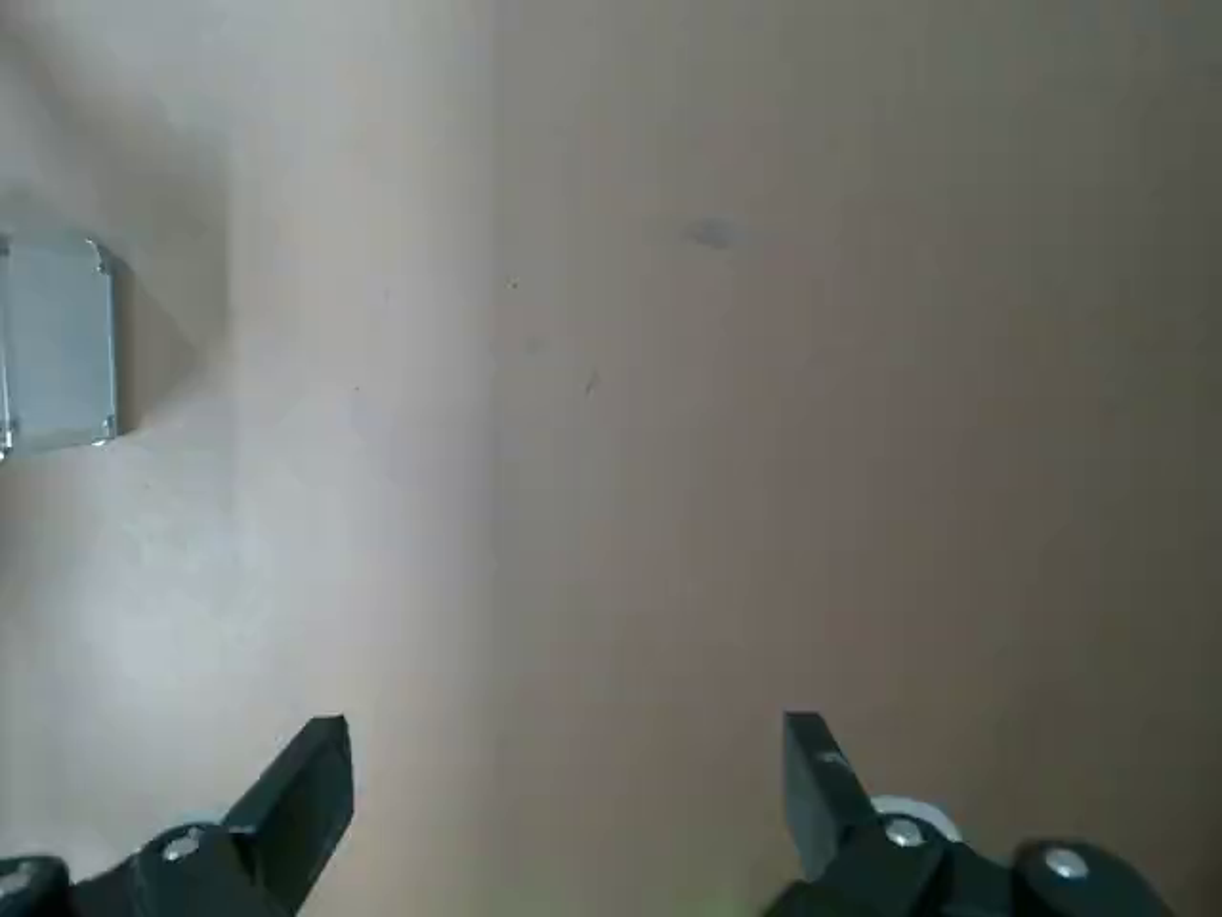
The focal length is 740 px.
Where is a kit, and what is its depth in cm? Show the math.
Pixel: (56, 346)
Opposite edges: (61, 232), (61, 447)
Apparent size = 447 - 232 = 215 px
Real size ≈ 15.7 cm
Distance from the camera = focal length * real size / apparent size = 740 * 15.7 / 215 = 54.0 cm
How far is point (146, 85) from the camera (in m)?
0.58
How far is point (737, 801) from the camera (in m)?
0.65
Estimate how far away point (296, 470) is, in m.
0.62
